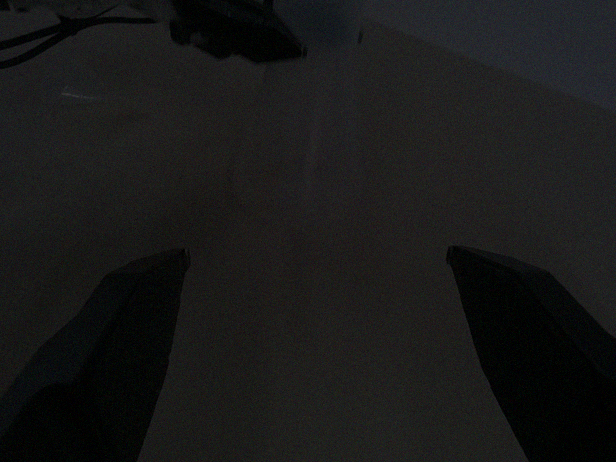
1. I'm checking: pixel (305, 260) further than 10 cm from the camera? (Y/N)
Y
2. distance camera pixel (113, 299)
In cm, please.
7 cm
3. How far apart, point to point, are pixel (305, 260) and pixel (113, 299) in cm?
20 cm
